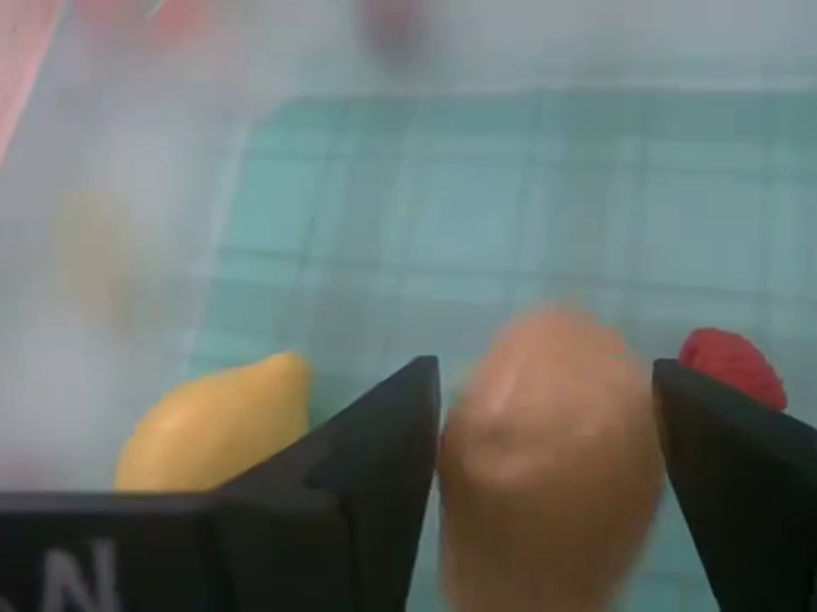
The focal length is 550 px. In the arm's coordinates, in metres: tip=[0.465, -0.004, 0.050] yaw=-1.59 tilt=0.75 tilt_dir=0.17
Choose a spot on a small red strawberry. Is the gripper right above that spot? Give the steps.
Small red strawberry: at (717, 354)
Spot straight below the gripper: (538, 398)
Gap right in the picture ≈ 0.042 m
Gap up in the picture ≈ 0.016 m
Picture right, in the arm's axes = (cos(yaw), sin(yaw)) = (cos(-1.59), sin(-1.59)) = (-0.019, -1.000)
Picture up, in the arm's axes = (-sin(yaw), cos(yaw)) = (1.000, -0.019)
Move = gap right × picture right + gap up × picture up = 0.042 × (-0.019, -1.000) + 0.016 × (1.000, -0.019) = (0.015, -0.042) m
Target = tip + move = (0.465, -0.004) + (0.015, -0.042) = (0.480, -0.046) m
Length of the move = √(0.015² + (-0.042)²) = 0.045 m
Lined up (within 0.02 m)? 0.045 ≥ 0.02, so no
